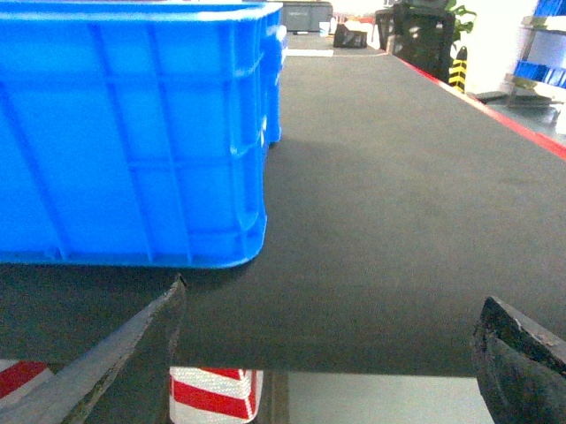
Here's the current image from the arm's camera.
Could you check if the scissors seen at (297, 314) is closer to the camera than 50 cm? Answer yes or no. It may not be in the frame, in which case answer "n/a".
n/a

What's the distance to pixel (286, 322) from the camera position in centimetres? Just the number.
24.0

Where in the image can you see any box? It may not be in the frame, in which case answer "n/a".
(133, 133)

